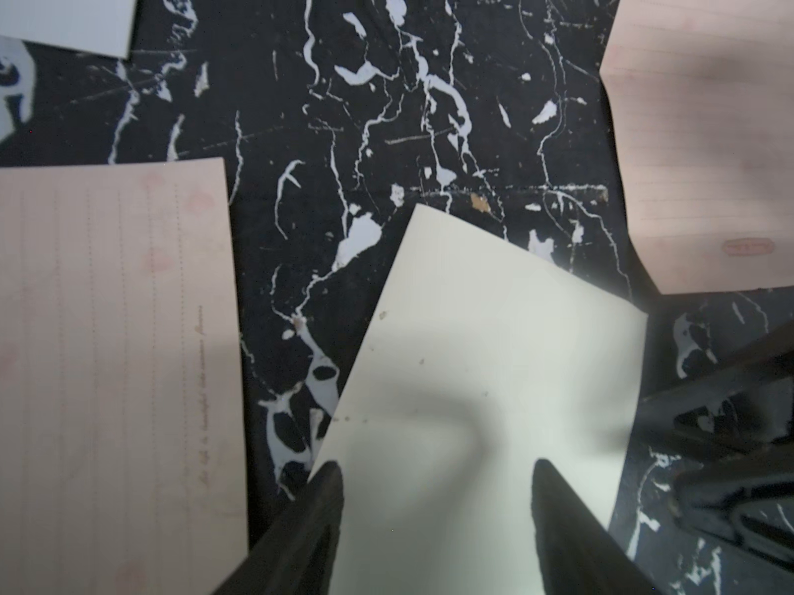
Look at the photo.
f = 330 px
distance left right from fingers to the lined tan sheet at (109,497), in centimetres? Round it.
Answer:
9 centimetres to the left.
